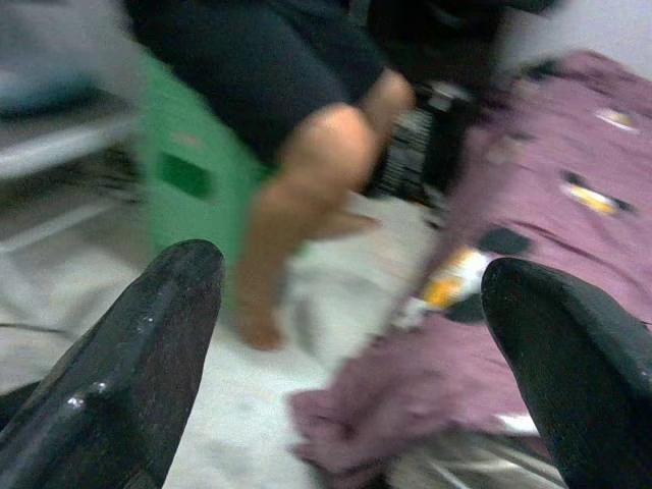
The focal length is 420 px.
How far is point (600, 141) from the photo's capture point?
0.986 m

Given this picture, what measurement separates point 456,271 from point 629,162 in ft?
1.994

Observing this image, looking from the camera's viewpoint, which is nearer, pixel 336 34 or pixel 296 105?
pixel 296 105

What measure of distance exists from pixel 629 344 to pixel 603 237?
2.448 feet

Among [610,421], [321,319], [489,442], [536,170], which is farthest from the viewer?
[321,319]

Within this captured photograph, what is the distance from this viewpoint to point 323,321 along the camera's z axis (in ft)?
3.315

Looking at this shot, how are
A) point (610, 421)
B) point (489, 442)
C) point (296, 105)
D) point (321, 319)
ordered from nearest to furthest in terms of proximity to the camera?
point (610, 421), point (489, 442), point (296, 105), point (321, 319)

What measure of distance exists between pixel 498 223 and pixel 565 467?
66.3 centimetres

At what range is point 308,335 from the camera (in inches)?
38.36

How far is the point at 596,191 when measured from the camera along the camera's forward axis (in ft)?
2.652

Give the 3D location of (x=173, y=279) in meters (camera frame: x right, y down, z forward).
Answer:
(-0.028, 0.006, 0.075)

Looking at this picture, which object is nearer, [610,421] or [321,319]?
[610,421]

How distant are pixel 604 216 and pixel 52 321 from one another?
3.782 ft

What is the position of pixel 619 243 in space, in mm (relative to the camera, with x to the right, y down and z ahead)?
(475, -4, 669)

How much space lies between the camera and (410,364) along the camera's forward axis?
0.504 metres

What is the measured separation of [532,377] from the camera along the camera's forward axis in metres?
0.082

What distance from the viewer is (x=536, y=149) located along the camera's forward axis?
90.6 centimetres

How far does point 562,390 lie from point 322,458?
71.7cm

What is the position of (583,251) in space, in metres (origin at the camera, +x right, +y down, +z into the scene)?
(0.397, 0.008, 0.640)

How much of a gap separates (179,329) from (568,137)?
3.669ft

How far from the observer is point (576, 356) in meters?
0.067

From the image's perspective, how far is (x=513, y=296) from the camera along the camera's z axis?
8.8 centimetres

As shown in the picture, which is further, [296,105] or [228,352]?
[228,352]
